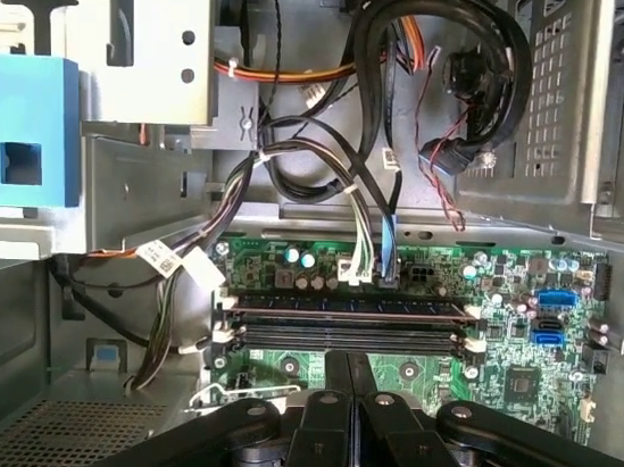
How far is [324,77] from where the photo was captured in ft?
0.706

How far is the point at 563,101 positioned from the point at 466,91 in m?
0.092

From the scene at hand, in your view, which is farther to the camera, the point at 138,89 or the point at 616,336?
the point at 616,336

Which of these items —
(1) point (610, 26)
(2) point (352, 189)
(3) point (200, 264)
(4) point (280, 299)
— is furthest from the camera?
(4) point (280, 299)

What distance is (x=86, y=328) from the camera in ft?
0.960

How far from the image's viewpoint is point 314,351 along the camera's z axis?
0.915 ft

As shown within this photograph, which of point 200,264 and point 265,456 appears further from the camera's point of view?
point 200,264

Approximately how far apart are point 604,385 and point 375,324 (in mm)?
148

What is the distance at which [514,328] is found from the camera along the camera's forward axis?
279 millimetres

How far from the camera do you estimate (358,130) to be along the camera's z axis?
0.912 feet

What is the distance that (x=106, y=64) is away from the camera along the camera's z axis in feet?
0.397

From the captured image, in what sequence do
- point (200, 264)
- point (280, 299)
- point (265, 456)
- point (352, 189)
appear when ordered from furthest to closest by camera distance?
1. point (280, 299)
2. point (200, 264)
3. point (352, 189)
4. point (265, 456)

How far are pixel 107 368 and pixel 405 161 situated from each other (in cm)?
23.5

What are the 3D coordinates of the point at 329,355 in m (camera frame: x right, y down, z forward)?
(0.006, 0.042, 0.156)

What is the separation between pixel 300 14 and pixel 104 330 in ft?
0.773

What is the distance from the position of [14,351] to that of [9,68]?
0.710 ft

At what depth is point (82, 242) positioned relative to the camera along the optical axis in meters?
0.127

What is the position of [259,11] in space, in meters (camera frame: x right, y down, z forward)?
(-0.032, -0.136, 0.272)

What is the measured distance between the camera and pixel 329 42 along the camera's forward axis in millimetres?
271

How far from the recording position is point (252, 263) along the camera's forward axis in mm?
276

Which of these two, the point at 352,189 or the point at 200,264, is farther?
the point at 200,264

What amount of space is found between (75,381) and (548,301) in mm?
299

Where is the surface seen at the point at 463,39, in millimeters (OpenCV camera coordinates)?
(92, -118, 269)
